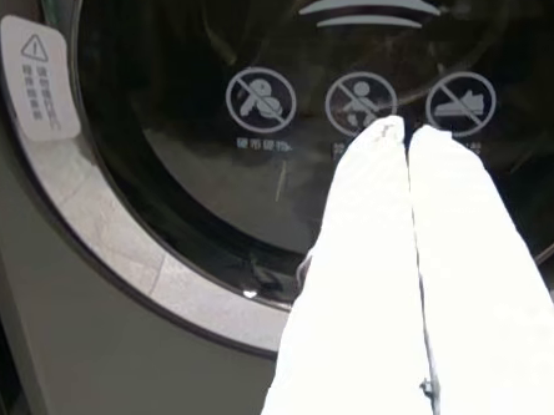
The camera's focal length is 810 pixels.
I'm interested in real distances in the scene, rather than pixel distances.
### Determine the distance from the point at (434,92) to the point at (97,91).
roughly 24.8 centimeters

### Estimate the real-world distance between the point at (179,157) and the point at (230,393).
roughly 26.4 centimeters

### I'd like the distance from the camera to the point at (181,325).
roughly 75.2 centimeters

### what is distance between the point at (181,325) and the point at (48,110)
roughly 23.0 centimeters

### What distance is the point at (164,305) from the camera at?
roughly 73.5 centimeters

